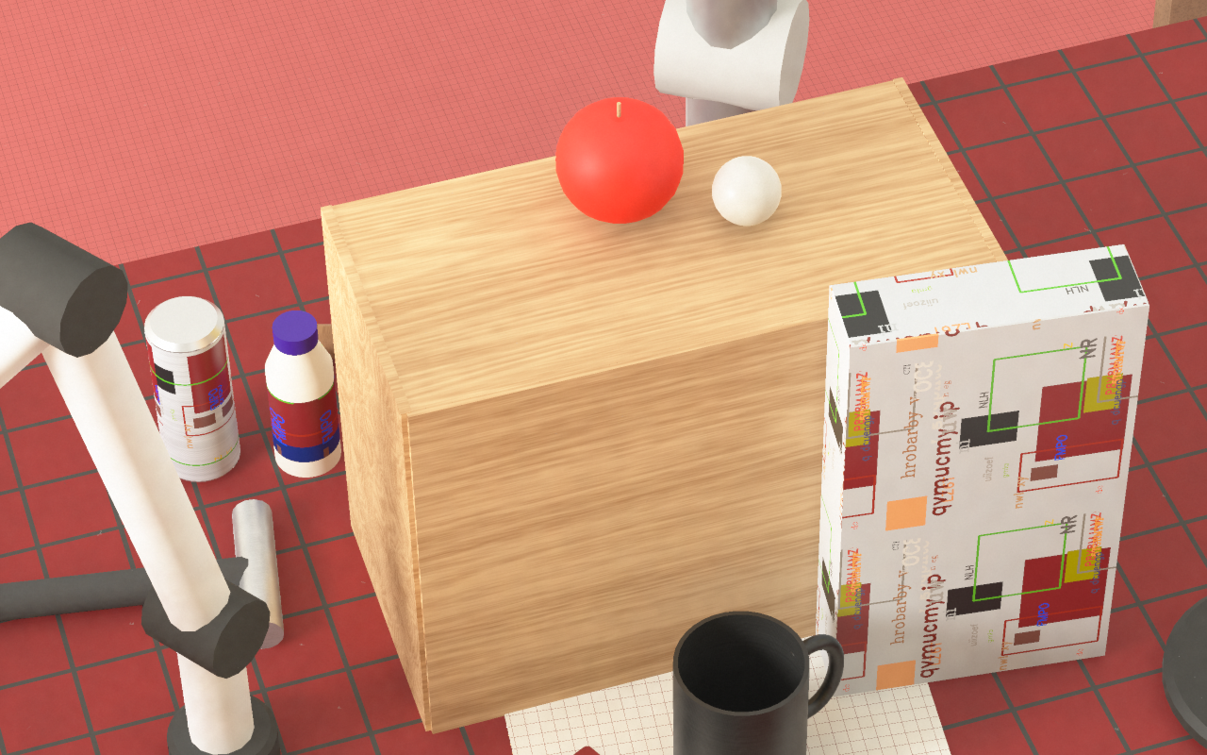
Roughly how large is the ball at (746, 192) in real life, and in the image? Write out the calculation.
Real size ≈ 4.2 cm
Edges: (746, 156), (746, 225)
Apparent size = 225 - 156 = 69 px
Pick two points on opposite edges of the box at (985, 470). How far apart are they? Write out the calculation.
Real size ≈ 19.0 cm
Edges: (822, 464), (1127, 476)
Apparent size = √((1127 - 822)² + (476 - 464)²) = 305 px
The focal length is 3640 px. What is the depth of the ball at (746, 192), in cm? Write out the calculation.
Distance from the camera = focal length × real size / apparent size = 3640 × 4.2 / 69 = 221.6 cm
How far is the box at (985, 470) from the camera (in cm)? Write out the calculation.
Distance from the camera = focal length × real size / apparent size = 3640 × 19.0 / 305 = 226.8 cm
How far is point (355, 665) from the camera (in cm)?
238.4
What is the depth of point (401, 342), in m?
2.18
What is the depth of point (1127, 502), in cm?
247.5
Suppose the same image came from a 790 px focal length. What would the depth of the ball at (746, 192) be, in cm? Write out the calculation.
Distance from the camera = focal length × real size / apparent size = 790 × 4.2 / 69 = 48.1 cm
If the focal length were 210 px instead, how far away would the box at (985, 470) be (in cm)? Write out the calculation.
Distance from the camera = focal length × real size / apparent size = 210 × 19.0 / 305 = 13.1 cm
